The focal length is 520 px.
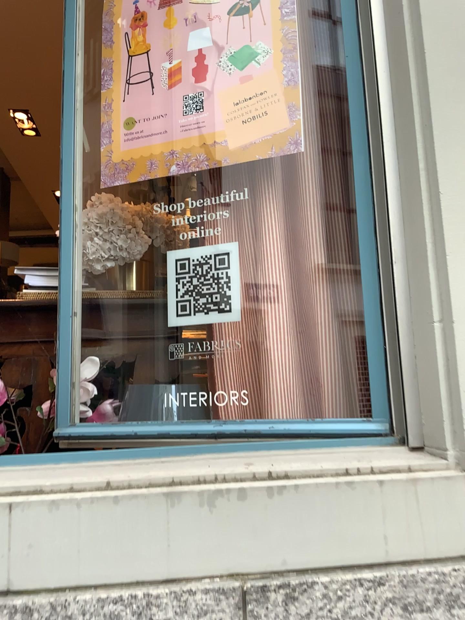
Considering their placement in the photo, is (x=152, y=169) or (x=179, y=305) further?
(x=152, y=169)

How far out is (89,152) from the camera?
5.42 ft

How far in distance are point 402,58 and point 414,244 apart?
16.0 inches

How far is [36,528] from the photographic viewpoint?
831 mm

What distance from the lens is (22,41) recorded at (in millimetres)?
3428

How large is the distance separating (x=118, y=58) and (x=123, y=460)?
3.94 ft

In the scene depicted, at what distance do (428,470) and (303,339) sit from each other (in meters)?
0.56

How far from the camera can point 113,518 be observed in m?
0.85

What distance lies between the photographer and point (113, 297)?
1726mm

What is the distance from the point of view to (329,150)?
156cm

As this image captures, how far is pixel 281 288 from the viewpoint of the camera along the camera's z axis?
54.7 inches

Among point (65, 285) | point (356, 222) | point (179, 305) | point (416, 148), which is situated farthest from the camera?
point (65, 285)

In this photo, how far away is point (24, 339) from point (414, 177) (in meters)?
1.28

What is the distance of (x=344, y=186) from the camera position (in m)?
1.57

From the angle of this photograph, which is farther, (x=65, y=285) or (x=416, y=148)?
(x=65, y=285)

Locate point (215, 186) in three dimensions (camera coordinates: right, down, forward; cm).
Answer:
(-5, -34, 150)

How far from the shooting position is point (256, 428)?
1.16 m

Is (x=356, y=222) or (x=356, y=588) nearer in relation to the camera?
(x=356, y=588)

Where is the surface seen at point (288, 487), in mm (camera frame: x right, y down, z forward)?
(97, 315, 889)

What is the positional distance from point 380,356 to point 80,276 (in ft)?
3.25

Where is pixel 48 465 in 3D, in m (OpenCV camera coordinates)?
(-0.32, 0.28, 0.90)

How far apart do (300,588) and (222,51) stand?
1317 millimetres

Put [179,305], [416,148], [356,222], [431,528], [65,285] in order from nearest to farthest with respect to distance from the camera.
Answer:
[431,528], [416,148], [356,222], [179,305], [65,285]
